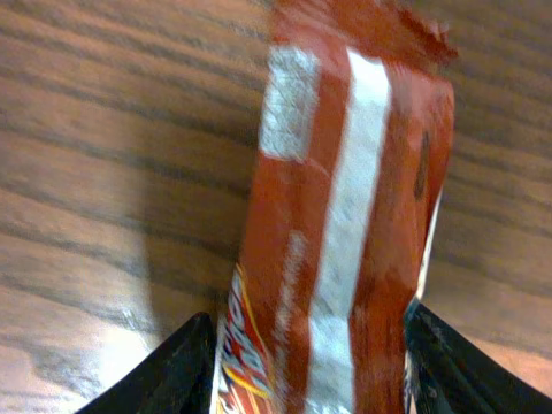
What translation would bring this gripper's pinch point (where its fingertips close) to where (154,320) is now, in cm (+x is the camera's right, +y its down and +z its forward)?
(-3.7, -0.5, 0.3)

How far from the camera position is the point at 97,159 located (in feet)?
0.298

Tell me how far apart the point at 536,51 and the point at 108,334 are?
5.31 inches

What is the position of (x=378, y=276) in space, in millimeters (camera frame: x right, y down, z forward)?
(25, 17, 88)

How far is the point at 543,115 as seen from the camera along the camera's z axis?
98 millimetres

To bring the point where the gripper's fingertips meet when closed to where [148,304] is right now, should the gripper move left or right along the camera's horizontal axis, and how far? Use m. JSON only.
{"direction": "left", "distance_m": 0.038}

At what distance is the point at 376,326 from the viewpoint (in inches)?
3.46

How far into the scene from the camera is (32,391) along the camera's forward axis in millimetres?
98

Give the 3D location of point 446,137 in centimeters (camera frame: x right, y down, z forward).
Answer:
(4.4, -1.8, 9.4)

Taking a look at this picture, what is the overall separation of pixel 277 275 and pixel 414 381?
0.041 meters

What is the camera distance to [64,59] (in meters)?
0.087

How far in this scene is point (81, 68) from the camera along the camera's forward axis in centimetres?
8.8

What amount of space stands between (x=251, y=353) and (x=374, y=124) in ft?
0.201

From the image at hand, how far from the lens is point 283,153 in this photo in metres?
0.088

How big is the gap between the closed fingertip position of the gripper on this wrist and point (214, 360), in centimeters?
2.2

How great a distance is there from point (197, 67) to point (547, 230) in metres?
0.106

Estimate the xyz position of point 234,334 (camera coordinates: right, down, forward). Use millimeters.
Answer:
(-10, 31, 91)

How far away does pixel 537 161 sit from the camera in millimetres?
100

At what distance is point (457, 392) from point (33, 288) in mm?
97

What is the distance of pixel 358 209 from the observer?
3.41 inches

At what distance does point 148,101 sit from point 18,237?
45mm
